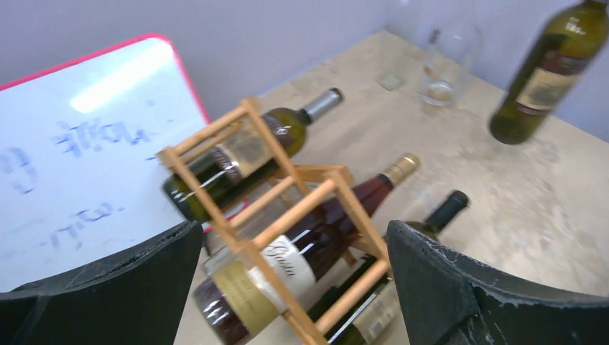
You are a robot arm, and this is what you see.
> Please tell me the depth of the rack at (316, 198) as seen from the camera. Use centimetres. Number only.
28.6
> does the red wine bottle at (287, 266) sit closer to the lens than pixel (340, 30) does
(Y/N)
Y
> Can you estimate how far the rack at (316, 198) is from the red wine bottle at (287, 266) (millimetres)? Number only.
75
